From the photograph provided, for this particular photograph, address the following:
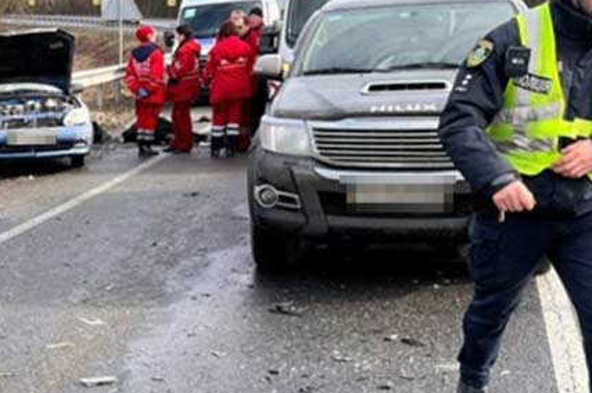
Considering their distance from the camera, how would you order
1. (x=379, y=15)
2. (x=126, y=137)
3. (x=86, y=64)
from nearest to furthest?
(x=379, y=15) < (x=126, y=137) < (x=86, y=64)

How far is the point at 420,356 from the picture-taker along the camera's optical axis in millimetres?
4732

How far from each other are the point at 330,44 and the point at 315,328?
104 inches

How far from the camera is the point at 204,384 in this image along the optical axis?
14.3 feet

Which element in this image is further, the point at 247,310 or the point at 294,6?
the point at 294,6

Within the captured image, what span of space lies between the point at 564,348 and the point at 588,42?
1.90m

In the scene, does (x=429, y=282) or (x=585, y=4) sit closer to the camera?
(x=585, y=4)

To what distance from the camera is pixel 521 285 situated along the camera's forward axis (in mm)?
3736

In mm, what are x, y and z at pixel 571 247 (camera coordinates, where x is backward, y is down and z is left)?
(-3547, 184, -988)

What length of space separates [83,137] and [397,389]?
24.7ft

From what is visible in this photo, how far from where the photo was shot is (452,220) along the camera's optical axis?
558 centimetres

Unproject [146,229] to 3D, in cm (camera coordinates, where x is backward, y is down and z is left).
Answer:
(-780, 27, 124)

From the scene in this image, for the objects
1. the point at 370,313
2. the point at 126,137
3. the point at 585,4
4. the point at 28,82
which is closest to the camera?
the point at 585,4

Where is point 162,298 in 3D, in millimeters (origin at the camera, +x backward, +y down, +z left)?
(-5767, 625, 815)

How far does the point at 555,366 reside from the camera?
180 inches

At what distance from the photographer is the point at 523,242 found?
3.60m

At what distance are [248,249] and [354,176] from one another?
163cm

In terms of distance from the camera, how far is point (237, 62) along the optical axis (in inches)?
460

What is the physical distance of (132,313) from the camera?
5449 mm

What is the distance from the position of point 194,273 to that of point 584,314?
131 inches

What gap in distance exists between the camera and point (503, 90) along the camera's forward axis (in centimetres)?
355

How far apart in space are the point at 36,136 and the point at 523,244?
813cm

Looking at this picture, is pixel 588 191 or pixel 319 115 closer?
pixel 588 191
